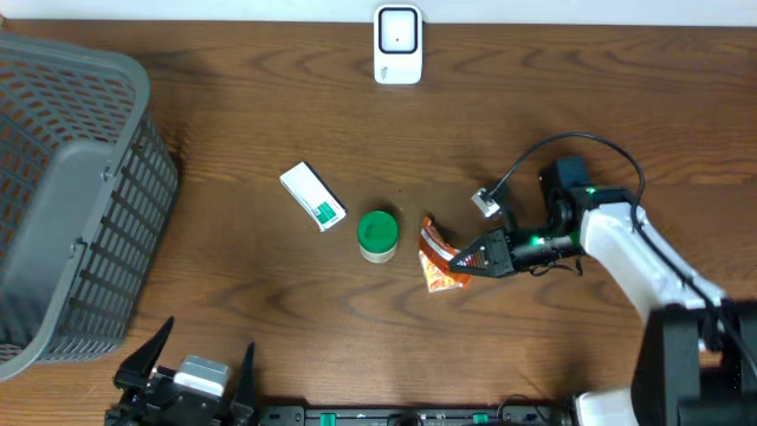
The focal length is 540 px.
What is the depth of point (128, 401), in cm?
47.4
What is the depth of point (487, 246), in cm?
76.1
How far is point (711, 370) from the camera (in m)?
0.467
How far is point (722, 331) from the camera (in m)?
0.473
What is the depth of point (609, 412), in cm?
60.4
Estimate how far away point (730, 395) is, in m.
0.446
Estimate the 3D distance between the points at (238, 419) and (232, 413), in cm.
0.8
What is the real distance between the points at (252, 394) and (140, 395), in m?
0.100
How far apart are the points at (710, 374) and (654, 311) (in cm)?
8.1
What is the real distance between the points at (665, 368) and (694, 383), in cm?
2.7
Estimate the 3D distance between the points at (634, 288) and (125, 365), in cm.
48.3
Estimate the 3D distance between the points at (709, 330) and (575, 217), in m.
0.197
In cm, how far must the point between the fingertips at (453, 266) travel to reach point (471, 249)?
4.2
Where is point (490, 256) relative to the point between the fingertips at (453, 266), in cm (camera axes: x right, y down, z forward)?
4.6, -1.9, -3.8
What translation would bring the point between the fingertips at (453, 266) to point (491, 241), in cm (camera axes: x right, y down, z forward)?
4.6, -3.9, -4.7
